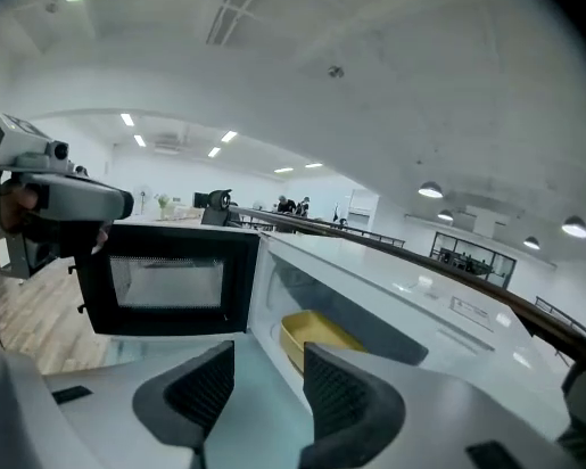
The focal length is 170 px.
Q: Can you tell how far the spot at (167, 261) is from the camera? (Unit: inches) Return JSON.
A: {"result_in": 9.9}
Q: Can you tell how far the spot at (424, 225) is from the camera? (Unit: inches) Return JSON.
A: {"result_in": 231.1}
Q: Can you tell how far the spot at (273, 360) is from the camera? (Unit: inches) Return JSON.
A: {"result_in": 11.3}
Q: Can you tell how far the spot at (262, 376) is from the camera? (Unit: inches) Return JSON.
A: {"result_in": 9.9}
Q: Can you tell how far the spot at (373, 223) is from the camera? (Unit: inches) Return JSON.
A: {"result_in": 214.6}
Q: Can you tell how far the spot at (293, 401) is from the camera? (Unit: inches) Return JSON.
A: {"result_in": 8.4}
